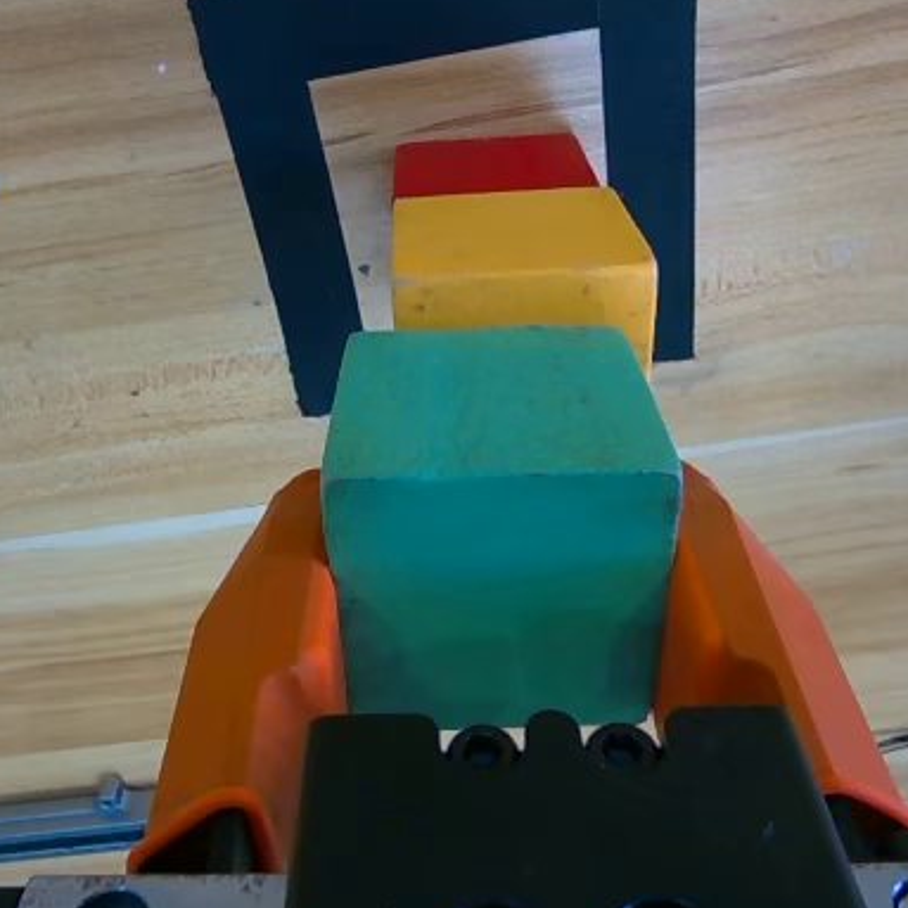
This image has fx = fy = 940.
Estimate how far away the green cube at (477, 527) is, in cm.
11.2
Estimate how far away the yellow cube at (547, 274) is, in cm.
14.3
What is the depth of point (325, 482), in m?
0.109
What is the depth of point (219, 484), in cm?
25.9
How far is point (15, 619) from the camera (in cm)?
28.6
